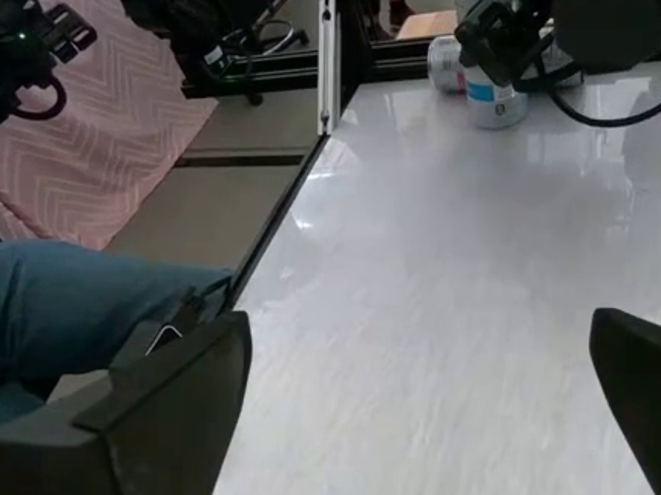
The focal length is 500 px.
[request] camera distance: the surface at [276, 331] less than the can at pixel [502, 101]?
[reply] Yep
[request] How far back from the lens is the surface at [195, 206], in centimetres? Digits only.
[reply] 197.9
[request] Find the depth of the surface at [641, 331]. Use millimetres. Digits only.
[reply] 87
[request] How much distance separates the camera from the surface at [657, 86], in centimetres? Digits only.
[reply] 45.6
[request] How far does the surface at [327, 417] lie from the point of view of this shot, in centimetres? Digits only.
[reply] 32.6
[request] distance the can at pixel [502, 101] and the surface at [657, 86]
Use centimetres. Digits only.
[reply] 15.1
